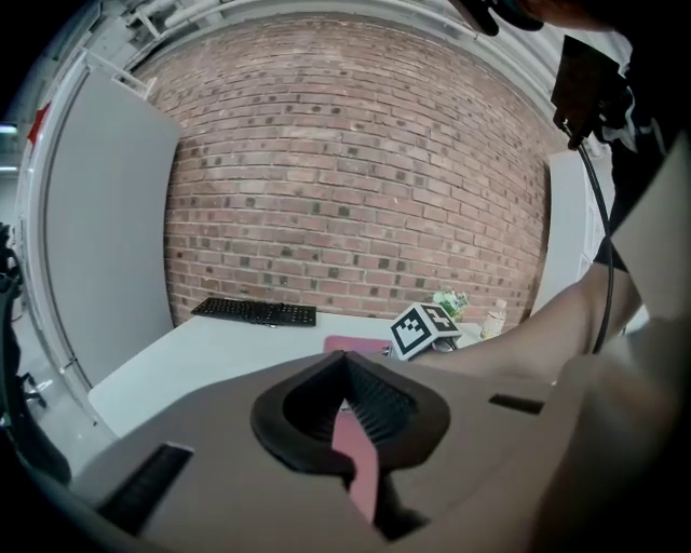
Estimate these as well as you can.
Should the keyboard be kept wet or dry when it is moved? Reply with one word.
Dry

What is the distance between the camera and point 472,206 (cm)? Return JSON.
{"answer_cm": 59.8}

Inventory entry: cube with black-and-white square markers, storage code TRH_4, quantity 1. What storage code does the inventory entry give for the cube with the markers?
The storage code for the cube is TRH_4.

Distance between the black keyboard at 256,312 and point 293,227 please
[cm] Return JSON.
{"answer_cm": 33.2}

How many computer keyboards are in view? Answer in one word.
One

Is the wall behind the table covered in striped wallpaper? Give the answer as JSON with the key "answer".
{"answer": "no"}

Depth to the black keyboard at 256,312, please. [cm] Return JSON.
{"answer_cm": 51.1}

